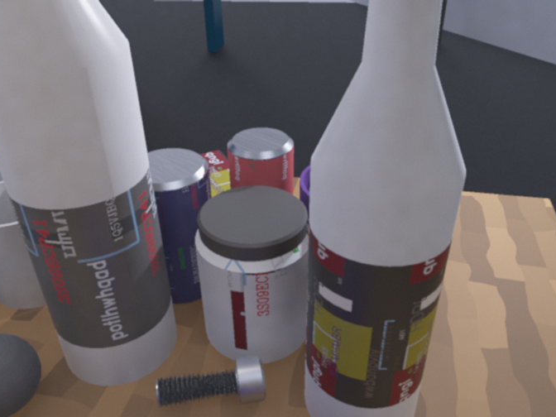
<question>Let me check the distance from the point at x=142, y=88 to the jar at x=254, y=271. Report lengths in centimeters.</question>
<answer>about 264.3 centimetres</answer>
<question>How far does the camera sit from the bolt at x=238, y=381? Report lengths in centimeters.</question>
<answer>about 34.7 centimetres</answer>
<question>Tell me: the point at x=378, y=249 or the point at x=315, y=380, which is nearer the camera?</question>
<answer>the point at x=378, y=249</answer>
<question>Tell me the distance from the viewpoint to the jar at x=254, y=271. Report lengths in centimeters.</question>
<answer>about 33.3 centimetres</answer>
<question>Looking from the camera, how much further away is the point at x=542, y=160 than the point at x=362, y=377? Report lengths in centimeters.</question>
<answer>about 171.4 centimetres</answer>
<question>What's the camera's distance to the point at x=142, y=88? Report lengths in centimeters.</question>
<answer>about 277.5 centimetres</answer>
